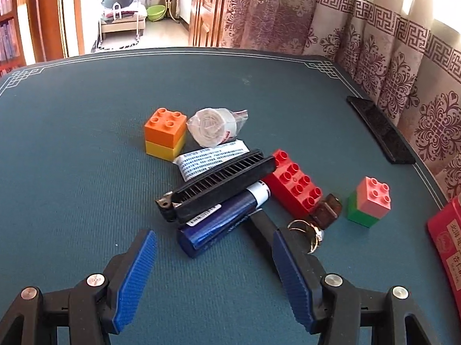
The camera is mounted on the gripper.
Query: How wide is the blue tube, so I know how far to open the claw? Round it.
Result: 2 cm
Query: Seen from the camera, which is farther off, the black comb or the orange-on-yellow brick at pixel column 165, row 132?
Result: The orange-on-yellow brick
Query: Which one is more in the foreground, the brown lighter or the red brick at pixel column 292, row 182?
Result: The brown lighter
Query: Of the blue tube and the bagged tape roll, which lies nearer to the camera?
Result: The blue tube
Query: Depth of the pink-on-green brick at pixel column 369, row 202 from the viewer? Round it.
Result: 20 cm
